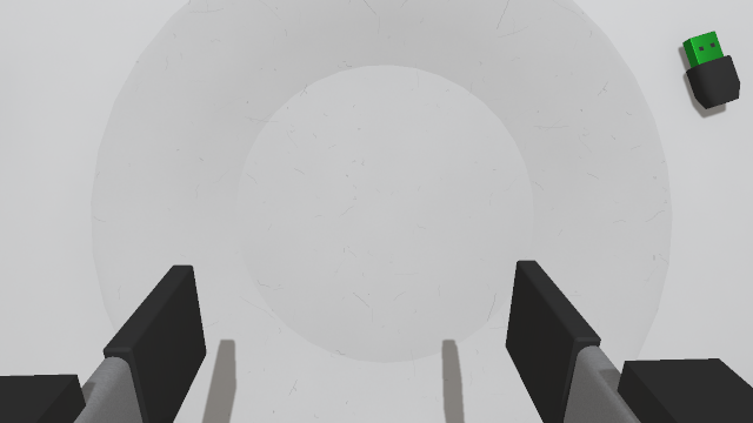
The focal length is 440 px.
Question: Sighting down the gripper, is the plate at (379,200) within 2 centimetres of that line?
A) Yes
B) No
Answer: A)

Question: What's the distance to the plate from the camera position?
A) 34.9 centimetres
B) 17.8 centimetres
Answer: B)

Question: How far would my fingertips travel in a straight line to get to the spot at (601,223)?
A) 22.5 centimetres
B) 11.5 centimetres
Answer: B)

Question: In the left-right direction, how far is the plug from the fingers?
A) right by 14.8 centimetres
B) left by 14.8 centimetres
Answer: A)

